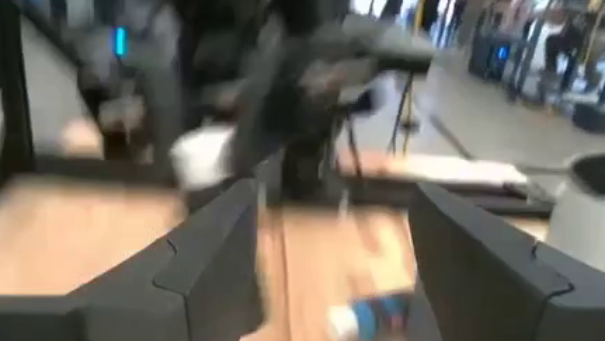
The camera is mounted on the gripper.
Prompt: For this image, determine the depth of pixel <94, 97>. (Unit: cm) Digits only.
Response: 29.1

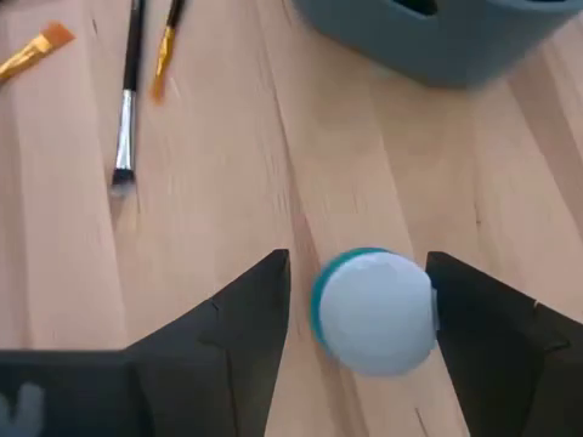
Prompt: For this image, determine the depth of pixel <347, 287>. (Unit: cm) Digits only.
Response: 10.1

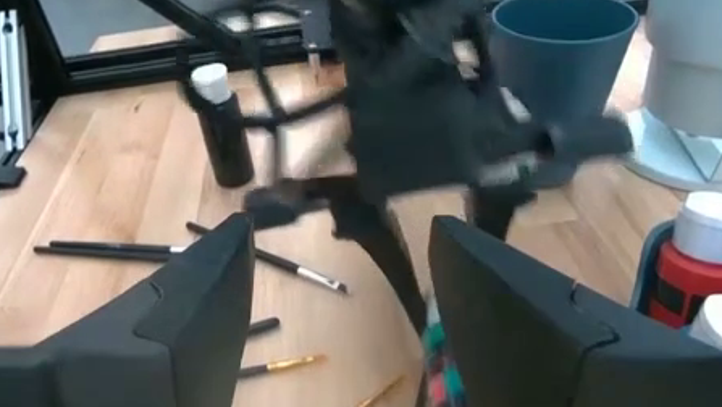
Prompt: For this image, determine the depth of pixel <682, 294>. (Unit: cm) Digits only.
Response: 24.4

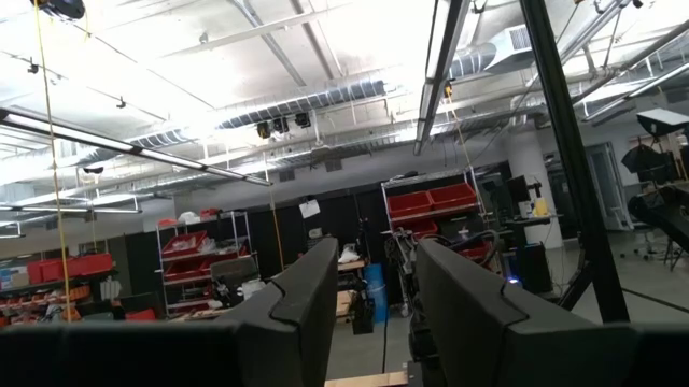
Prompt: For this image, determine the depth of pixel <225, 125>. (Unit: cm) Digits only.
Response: 405.0

